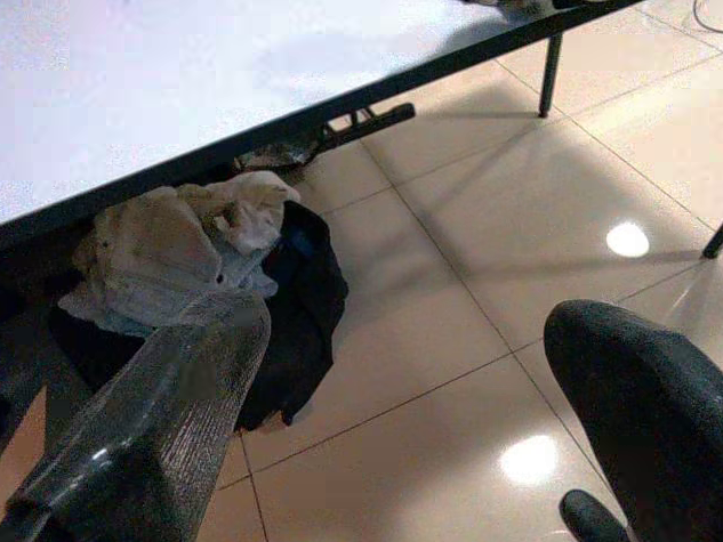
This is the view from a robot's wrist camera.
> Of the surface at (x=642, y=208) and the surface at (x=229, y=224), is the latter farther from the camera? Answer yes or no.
no
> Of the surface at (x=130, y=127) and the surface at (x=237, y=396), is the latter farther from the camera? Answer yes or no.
no
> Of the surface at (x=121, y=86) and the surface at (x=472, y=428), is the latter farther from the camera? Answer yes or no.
yes
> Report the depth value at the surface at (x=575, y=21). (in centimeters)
about 30.3 cm
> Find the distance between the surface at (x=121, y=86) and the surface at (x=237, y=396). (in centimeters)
about 31.8 cm
